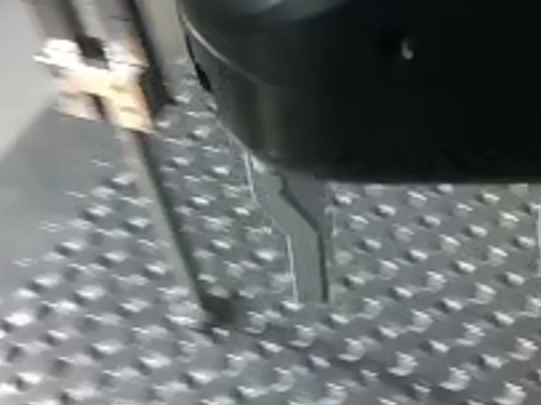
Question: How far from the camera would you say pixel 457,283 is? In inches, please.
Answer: 12.3 inches

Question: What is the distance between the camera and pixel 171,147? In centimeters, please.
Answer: 39.1 centimeters

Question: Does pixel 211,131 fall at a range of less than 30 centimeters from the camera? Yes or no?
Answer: no

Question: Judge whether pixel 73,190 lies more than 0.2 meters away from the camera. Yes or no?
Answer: yes

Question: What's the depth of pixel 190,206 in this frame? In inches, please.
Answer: 14.4 inches

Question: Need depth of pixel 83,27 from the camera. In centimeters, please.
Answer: 23.3 centimeters

